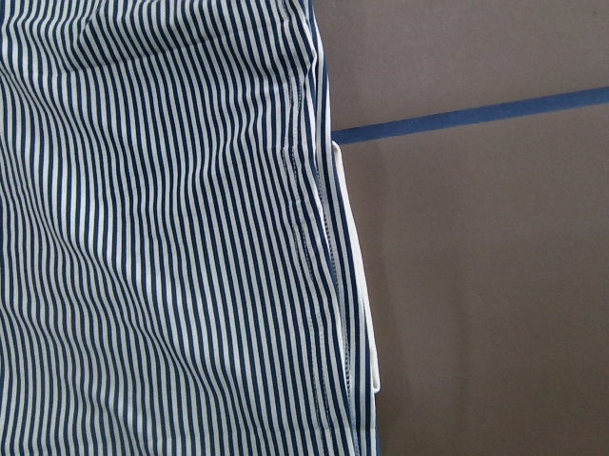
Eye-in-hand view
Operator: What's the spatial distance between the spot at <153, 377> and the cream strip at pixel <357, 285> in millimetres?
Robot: My estimate is 147mm.
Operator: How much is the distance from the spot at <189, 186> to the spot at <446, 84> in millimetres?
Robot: Roughly 178mm.
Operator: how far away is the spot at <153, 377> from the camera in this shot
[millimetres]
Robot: Its depth is about 288mm.
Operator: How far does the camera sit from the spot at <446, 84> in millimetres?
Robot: 281mm, roughly.
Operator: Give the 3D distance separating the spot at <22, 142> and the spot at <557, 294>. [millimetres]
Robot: About 369mm.
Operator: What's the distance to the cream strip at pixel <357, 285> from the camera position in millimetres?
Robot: Approximately 271mm.
